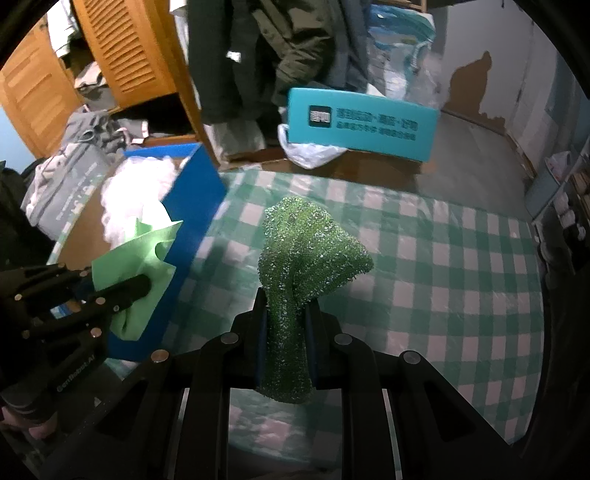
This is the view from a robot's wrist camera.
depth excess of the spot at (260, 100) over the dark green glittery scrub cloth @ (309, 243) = 0.414m
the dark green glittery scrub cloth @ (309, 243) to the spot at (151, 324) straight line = 0.251m
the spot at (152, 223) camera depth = 0.172m
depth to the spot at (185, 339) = 0.254m
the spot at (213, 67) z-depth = 0.448m
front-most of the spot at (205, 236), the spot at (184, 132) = the spot at (205, 236)
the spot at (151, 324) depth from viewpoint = 0.243m
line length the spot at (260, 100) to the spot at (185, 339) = 0.571m
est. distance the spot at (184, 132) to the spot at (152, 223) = 0.944m
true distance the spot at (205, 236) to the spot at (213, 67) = 0.461m
